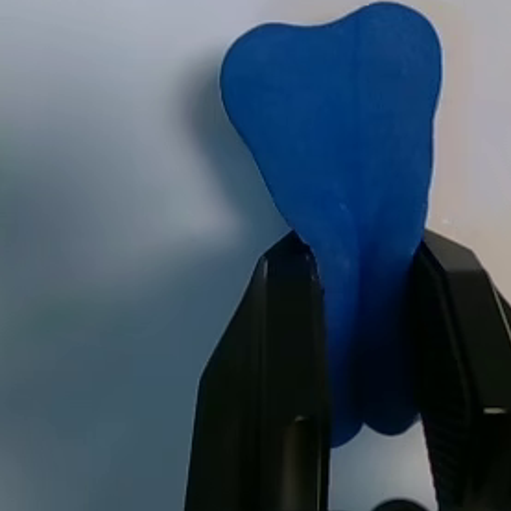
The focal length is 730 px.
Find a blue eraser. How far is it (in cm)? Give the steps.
Position in the image: (329, 102)
Edge pixels: (322, 25), (400, 430)
Apparent size = sqrt((400 - 322)^2 + (430 - 25)^2) = 412 px
Actual size ≈ 7.1 cm
Depth = focal length * actual size / apparent size = 730 * 7.1 / 412 = 12.6 cm
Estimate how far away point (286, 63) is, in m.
0.118
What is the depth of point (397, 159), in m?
0.119
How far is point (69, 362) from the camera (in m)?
0.172
